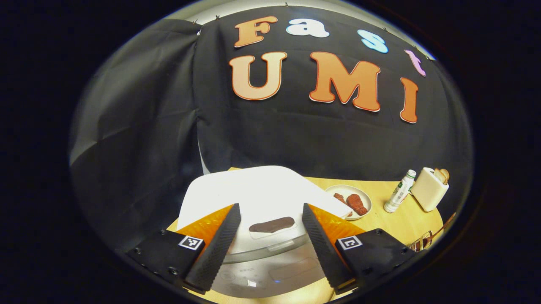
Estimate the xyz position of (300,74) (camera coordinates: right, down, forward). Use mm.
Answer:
(138, -388, 492)

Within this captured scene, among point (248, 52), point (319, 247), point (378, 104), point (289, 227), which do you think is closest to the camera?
point (319, 247)

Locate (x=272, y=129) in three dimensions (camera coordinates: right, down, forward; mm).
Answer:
(16, -123, 629)

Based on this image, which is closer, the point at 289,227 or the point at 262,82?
the point at 289,227

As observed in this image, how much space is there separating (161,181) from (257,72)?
814 millimetres

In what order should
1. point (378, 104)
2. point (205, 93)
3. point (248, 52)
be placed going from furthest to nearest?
1. point (205, 93)
2. point (248, 52)
3. point (378, 104)

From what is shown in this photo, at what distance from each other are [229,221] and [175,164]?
729 millimetres

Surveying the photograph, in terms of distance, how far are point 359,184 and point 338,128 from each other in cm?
30.1

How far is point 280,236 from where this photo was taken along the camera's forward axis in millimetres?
119

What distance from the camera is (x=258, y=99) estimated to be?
0.592 metres

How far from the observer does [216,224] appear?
0.334 feet

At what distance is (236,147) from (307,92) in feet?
1.611

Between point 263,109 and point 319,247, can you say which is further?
point 263,109

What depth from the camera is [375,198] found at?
1.200 ft

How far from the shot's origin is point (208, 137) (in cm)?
76.0

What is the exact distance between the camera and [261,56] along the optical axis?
1.626ft

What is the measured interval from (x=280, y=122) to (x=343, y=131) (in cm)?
29.4

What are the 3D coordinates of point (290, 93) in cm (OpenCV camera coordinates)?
(9.5, -29.7, 53.9)

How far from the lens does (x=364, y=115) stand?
47.5 cm

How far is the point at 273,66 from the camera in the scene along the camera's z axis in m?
0.505

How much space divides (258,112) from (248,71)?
0.816ft

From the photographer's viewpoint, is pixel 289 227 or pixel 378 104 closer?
pixel 289 227

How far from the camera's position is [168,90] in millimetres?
501
